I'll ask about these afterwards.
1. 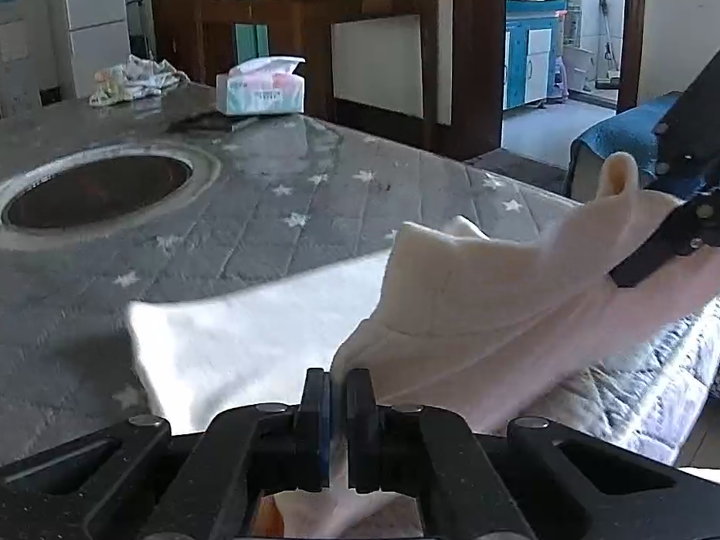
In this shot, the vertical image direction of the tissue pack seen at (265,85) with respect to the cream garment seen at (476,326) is up.
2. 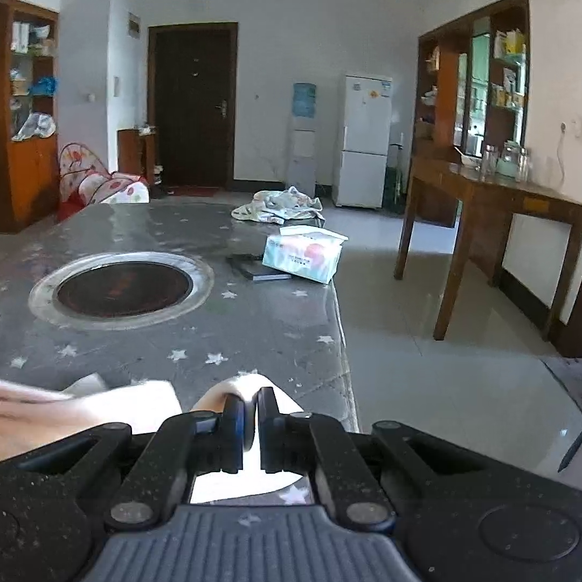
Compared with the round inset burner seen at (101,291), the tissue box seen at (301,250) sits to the right in the photo.
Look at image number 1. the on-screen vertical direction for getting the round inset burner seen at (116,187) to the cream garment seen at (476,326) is down
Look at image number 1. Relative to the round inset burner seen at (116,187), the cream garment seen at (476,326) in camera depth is closer.
